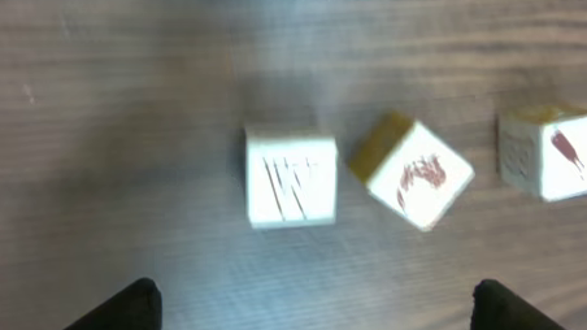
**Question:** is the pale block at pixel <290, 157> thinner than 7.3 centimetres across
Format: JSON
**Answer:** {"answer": true}

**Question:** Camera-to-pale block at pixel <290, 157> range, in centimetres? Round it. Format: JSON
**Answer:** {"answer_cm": 14}

